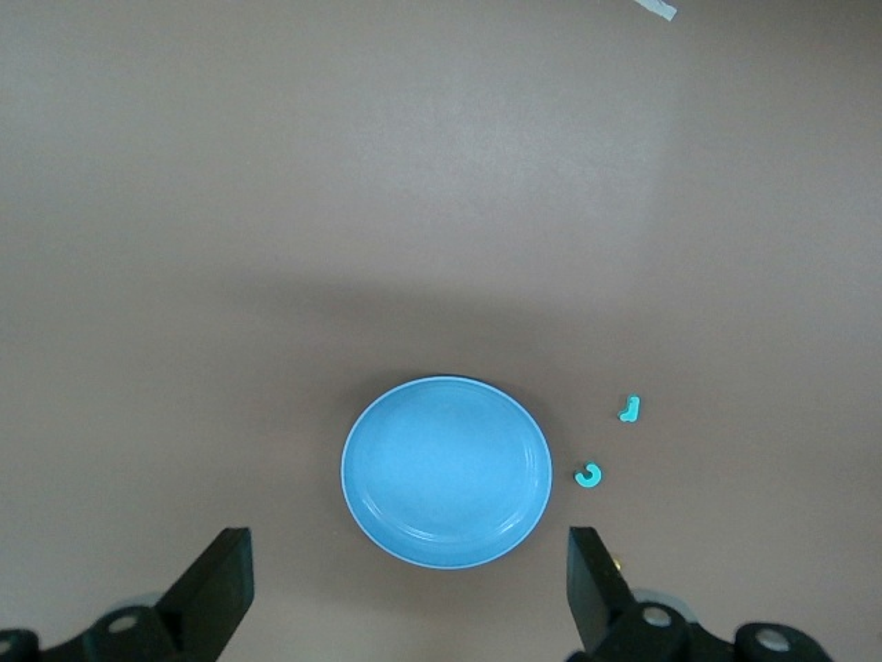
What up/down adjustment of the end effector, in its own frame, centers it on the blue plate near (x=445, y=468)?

It's 9.6 cm down in the gripper's frame.

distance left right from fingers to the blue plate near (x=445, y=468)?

Estimate: 1.0 cm right.

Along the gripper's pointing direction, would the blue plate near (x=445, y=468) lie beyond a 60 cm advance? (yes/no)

No.

